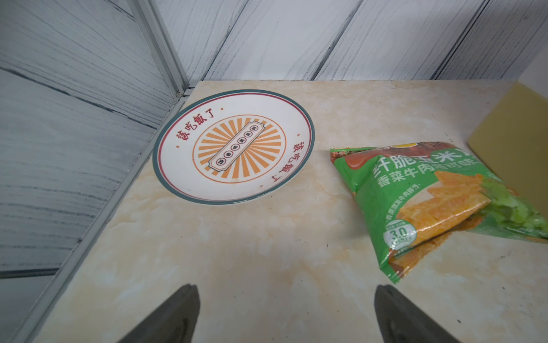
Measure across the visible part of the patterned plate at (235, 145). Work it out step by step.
True size ≈ 19.4 cm
Opposite edges: (153, 163), (313, 130)
Size in the image = √((313 - 153)² + (163 - 130)²) = 163 px
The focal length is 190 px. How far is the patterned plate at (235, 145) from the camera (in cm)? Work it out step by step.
Depth = focal length × true size / size in the image = 190 × 19.4 / 163 = 22.6 cm
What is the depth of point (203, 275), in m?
0.168
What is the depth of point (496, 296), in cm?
15.2
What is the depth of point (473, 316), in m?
0.145
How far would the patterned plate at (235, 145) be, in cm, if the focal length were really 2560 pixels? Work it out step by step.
Depth = focal length × true size / size in the image = 2560 × 19.4 / 163 = 304.7 cm
